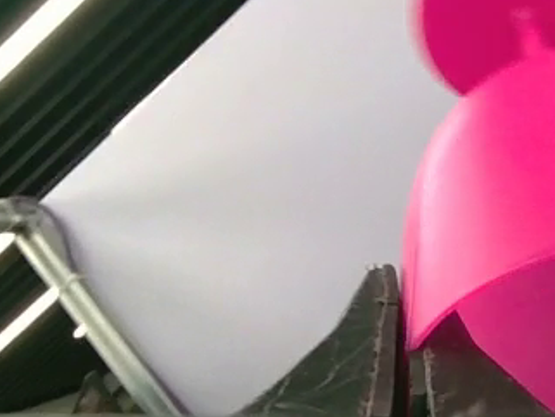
Operator: The spot at x=6, y=217 further away than the spot at x=2, y=372?
A: No
B: Yes
Robot: A
Operator: How far away from the viewer does the spot at x=379, y=7 sit?
A: 116.2 centimetres
B: 42.3 centimetres
C: 59.2 centimetres
D: 82.9 centimetres
Robot: D
Operator: Of the spot at x=120, y=307 and the spot at x=19, y=305, which is a longer way from the camera?
A: the spot at x=19, y=305
B: the spot at x=120, y=307
Robot: A
Operator: Which is closer to the camera if you compare the spot at x=173, y=97 and the spot at x=519, y=135?
A: the spot at x=173, y=97
B: the spot at x=519, y=135
Robot: B
Operator: Estimate the distance that separates the spot at x=19, y=305 and the spot at x=173, y=97.
A: 148.0 centimetres
B: 297.5 centimetres
Robot: B
Operator: what is distance between the spot at x=2, y=372 and the spot at x=120, y=307
A: 332.2 centimetres
B: 223.5 centimetres
C: 733.5 centimetres
D: 493.6 centimetres
Robot: A
